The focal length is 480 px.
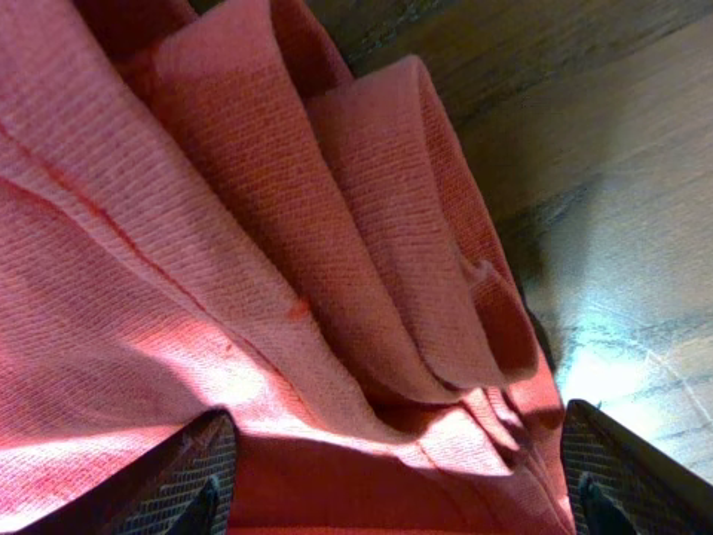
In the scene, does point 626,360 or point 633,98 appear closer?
point 633,98

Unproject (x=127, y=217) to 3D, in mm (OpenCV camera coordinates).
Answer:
(-27, -6, 60)

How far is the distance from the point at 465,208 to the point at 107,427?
7.3cm

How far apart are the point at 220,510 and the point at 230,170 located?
0.215ft

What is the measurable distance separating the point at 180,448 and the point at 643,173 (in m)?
0.081

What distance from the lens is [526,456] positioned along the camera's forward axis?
0.331 ft

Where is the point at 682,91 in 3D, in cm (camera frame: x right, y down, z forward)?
(4.3, -2.4, 6.1)

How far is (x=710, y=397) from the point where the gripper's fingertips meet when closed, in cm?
7.1

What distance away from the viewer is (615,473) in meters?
0.070

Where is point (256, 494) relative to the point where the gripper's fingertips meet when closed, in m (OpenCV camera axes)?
(-0.028, 0.013, 0.008)

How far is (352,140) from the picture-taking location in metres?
0.058

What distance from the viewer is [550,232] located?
0.074 meters

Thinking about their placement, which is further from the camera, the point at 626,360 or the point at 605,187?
the point at 626,360

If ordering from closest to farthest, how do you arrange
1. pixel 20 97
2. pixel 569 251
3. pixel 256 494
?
pixel 20 97
pixel 569 251
pixel 256 494

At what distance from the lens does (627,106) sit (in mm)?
62

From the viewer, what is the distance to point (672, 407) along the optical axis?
0.331ft

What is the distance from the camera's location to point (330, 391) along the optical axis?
7.7cm

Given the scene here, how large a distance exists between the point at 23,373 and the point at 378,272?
58 mm

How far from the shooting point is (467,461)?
0.099 meters

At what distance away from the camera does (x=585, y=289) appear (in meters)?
0.081

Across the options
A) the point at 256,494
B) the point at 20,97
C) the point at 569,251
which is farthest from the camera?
the point at 256,494

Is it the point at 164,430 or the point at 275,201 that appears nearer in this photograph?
the point at 275,201

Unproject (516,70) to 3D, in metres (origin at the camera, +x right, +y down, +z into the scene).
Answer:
(0.020, -0.025, 0.060)

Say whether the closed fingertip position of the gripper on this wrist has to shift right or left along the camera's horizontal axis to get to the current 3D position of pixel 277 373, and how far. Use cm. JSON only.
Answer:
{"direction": "left", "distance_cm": 1.9}
